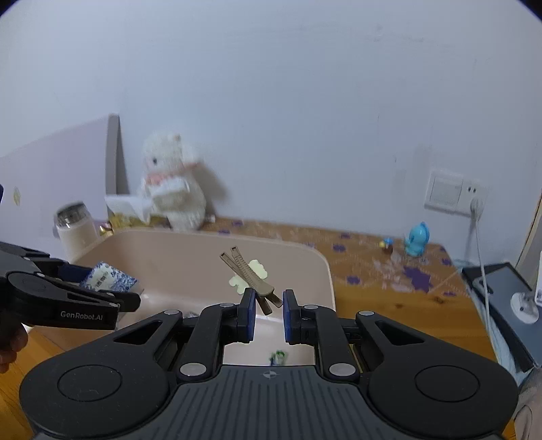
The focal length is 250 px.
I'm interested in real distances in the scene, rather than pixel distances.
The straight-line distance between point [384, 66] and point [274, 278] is 18 inches.
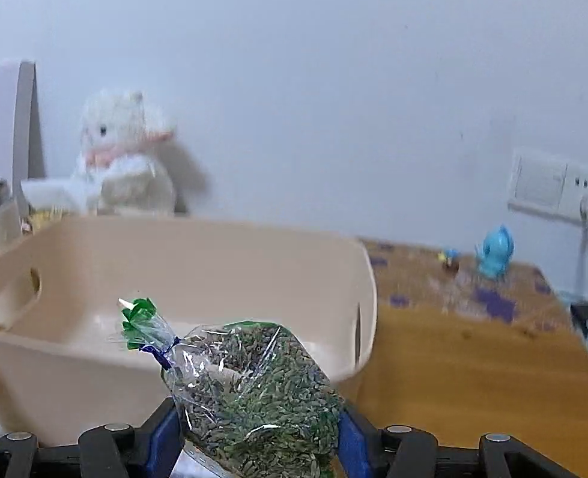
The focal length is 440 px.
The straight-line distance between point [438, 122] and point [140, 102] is 16 inches.
